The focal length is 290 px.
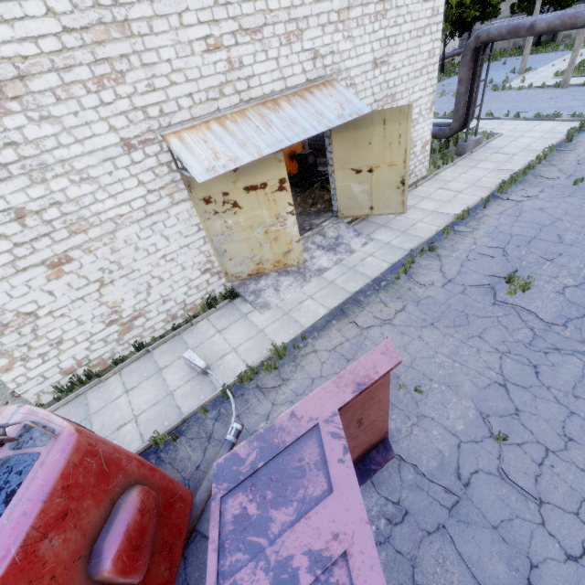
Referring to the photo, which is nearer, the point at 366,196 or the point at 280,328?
the point at 280,328

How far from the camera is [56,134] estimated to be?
6277mm

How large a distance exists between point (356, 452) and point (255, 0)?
10781mm

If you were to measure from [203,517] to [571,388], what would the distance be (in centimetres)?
782

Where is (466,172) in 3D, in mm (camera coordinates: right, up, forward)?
(8706, 6010, 14625)

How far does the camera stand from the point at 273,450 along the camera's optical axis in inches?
125

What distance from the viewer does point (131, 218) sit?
25.6 feet

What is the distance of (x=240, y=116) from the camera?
8109 mm

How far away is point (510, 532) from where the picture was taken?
4605 mm

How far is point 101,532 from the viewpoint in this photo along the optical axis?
366cm

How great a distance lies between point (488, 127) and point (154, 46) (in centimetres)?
2061

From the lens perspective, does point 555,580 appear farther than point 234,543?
Yes

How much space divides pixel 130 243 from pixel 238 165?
3.68m

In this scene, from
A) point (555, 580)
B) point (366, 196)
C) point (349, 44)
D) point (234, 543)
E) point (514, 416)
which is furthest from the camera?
point (366, 196)

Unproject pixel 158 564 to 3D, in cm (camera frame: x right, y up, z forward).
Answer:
(-196, -397, 427)

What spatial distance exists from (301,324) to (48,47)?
828cm

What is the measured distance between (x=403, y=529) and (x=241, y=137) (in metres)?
9.14

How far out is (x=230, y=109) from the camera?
26.8ft

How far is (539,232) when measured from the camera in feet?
32.8

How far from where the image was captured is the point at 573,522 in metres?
4.55

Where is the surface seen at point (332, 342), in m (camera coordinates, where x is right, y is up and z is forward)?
(1.11, -1.39, 8.15)

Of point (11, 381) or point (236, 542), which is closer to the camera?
point (236, 542)

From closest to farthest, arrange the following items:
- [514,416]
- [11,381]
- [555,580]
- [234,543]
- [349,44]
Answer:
[234,543] → [555,580] → [514,416] → [11,381] → [349,44]
